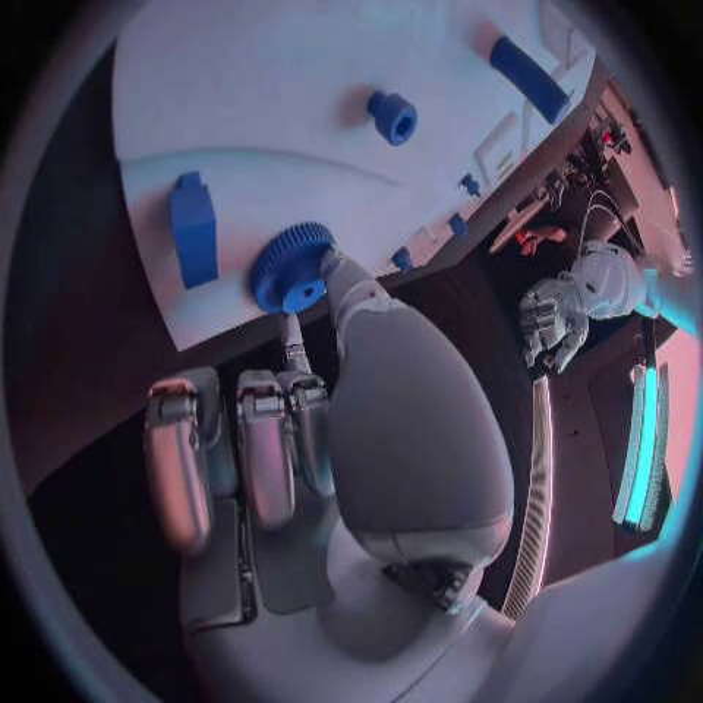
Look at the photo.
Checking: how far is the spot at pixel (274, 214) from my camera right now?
about 0.082 m
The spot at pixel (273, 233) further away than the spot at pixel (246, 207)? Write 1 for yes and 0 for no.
1
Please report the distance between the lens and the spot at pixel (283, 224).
about 0.091 m
